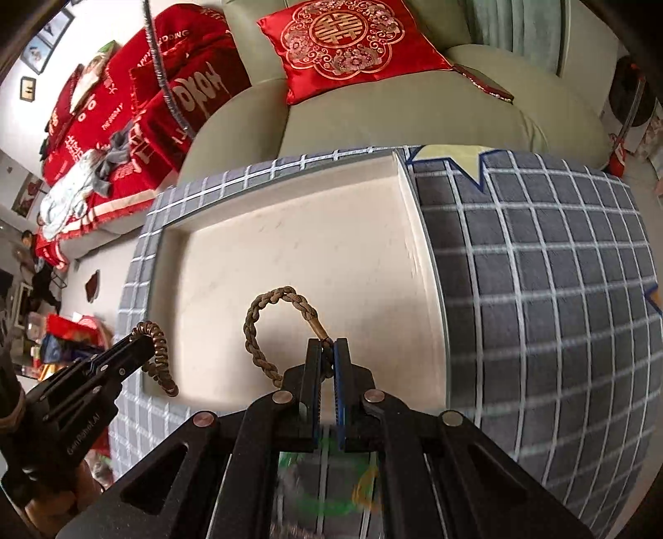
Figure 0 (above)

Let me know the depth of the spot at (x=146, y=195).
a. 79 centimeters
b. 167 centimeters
a. 79 centimeters
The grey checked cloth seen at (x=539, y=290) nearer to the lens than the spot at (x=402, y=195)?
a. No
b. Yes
b. Yes
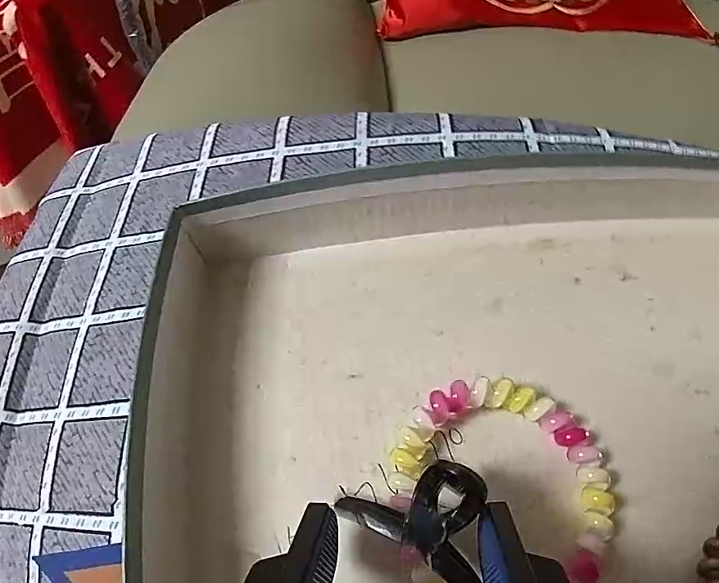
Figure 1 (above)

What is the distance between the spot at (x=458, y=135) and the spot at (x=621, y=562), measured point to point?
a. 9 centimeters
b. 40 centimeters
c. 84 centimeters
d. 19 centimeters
d. 19 centimeters
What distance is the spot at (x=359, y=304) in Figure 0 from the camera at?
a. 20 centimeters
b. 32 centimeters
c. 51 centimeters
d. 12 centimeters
a. 20 centimeters
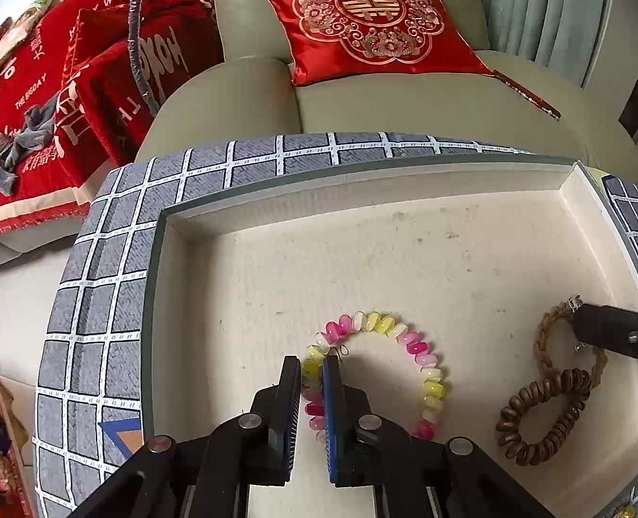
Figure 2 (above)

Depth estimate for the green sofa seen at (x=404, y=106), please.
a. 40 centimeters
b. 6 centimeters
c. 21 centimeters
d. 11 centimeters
a. 40 centimeters
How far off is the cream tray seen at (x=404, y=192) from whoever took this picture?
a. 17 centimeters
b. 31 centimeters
a. 17 centimeters
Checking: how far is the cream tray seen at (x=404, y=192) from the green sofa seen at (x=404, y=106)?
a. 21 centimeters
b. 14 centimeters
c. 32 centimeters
c. 32 centimeters
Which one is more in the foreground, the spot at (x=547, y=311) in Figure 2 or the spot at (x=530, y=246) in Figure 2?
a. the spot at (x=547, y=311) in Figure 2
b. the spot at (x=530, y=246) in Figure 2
a. the spot at (x=547, y=311) in Figure 2
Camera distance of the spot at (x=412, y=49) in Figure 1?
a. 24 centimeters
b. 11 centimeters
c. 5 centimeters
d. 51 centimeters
d. 51 centimeters
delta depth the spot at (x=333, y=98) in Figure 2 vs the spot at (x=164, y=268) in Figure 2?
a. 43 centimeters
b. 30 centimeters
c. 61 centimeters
b. 30 centimeters
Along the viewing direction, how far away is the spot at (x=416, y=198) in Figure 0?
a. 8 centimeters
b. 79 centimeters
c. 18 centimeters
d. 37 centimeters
c. 18 centimeters
